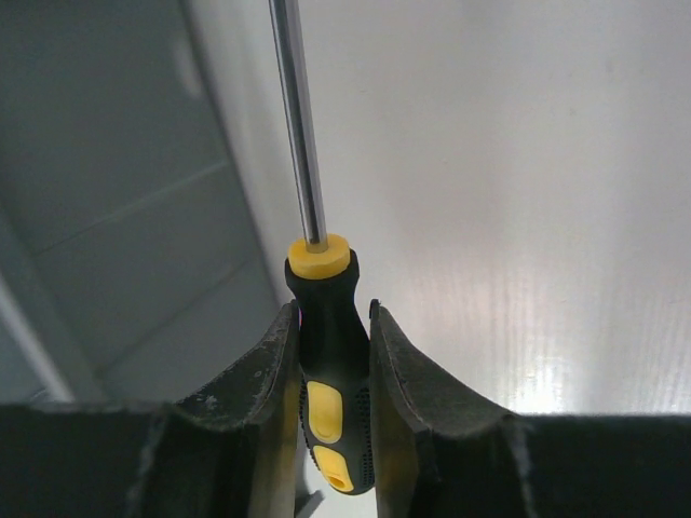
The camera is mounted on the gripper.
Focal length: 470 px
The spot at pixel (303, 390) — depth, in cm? Approximately 14.2 centimetres
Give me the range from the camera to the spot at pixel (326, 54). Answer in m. Approximately 0.245 metres
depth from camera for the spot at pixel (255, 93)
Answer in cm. Approximately 27.8 centimetres
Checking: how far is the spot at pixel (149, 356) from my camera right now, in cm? Approximately 25.2 centimetres
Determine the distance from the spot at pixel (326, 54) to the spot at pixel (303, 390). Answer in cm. Approximately 18.0 centimetres
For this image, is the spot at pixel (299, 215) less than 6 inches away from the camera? No
